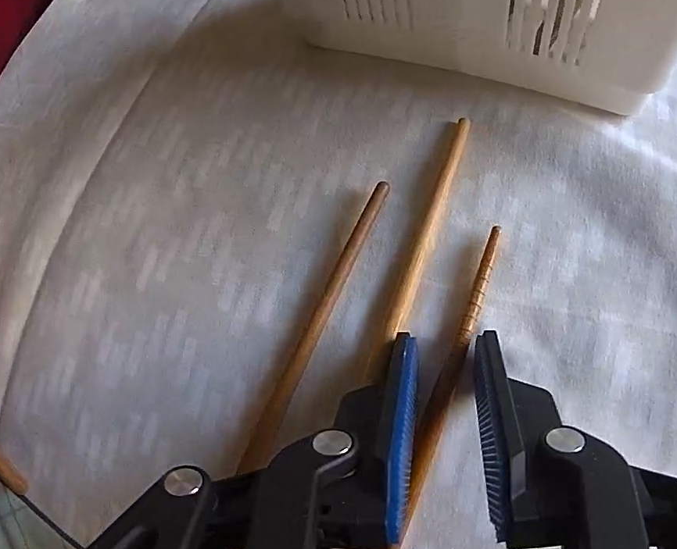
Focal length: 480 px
Operator: Not the pixel distance, the real one: how far is the point at (122, 145) from the point at (63, 481)? A rough figure will do.
Robot: About 13 centimetres
Operator: Depth-wise, which is further back, the point at (63, 481) or the point at (122, 145)?
Robot: The point at (122, 145)
Operator: What distance separates the point at (337, 85) from the point at (627, 440)? A rough figure will do.
Robot: About 15 centimetres
Operator: What is the direct line distance between the point at (197, 85) and the point at (369, 423)? A rough figure will do.
Robot: About 15 centimetres
Operator: Need to know if the point at (627, 440) is further from the camera than the point at (221, 447).
Robot: No
Operator: From the camera's point of view, is the point at (369, 423) more than 19 centimetres away?
Robot: No
